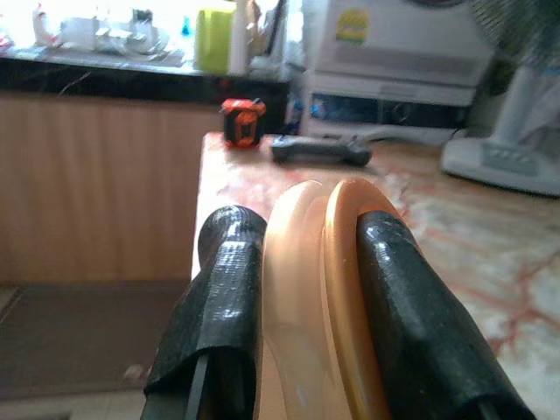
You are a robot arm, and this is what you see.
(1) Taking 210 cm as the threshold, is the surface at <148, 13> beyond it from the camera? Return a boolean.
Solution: false
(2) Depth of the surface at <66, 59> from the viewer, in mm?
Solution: 967 mm
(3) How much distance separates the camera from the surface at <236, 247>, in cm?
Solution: 7.8 cm
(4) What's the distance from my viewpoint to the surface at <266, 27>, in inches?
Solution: 40.9 in
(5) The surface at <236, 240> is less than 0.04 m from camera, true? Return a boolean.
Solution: false
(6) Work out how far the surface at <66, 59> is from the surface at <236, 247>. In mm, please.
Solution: 1146 mm
